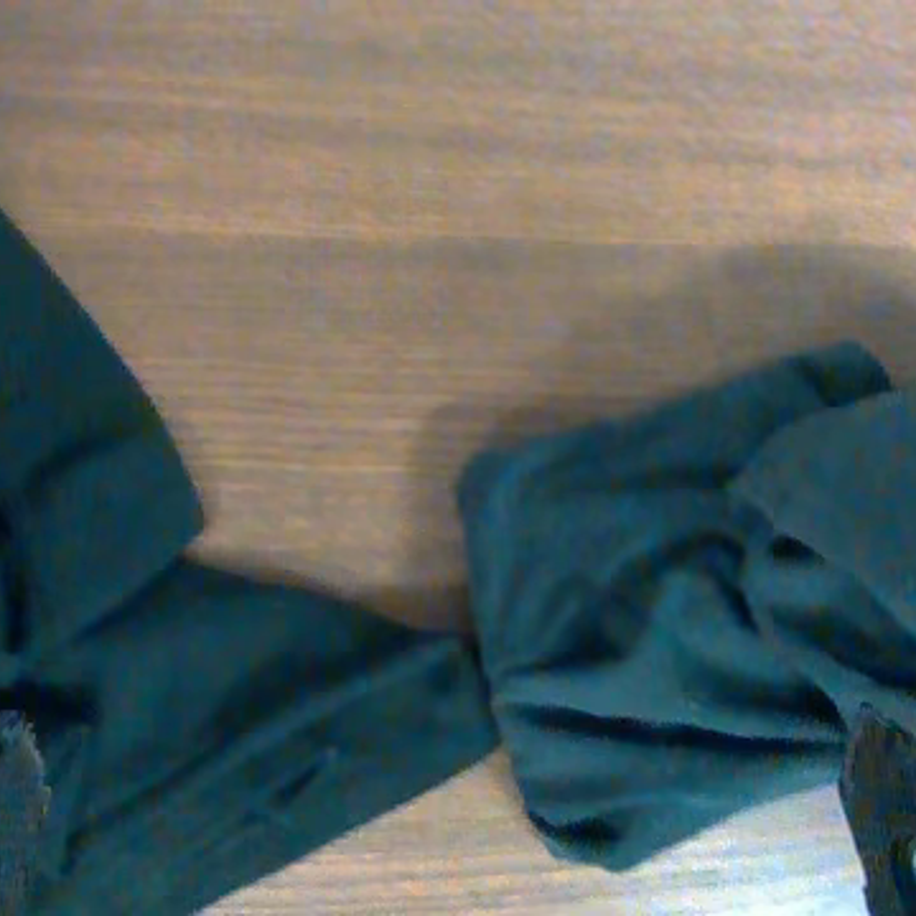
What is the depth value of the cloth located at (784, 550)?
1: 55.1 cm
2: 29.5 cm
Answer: 2
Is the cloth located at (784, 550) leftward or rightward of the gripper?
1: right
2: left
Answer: 1
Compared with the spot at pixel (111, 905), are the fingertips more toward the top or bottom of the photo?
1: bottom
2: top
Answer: 2
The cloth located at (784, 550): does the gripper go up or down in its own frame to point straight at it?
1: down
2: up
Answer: 1
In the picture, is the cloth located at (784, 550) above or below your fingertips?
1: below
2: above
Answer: 2
